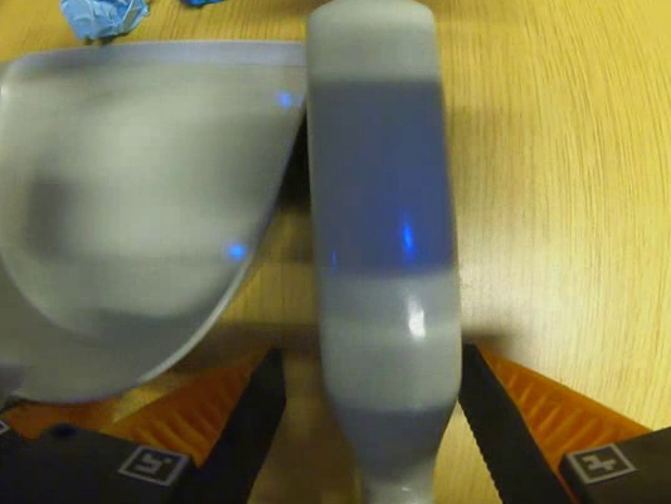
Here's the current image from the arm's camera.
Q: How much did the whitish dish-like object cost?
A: I can't tell its price from the photo.
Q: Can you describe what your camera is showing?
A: A pale, bottle-shaped object with a blue-grey band is between my black and orange gripper fingers, with a blurry whitish dish-like object to its left and crumpled blue bits behind, all over a light wood-grain surface.
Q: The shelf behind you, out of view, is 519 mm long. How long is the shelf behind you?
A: 519 mm
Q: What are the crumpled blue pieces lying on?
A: The wood-grain surface.
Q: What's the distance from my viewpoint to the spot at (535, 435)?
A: Maybe 3.3 inches.
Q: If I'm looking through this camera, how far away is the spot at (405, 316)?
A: Its depth is about 3.8 inches.
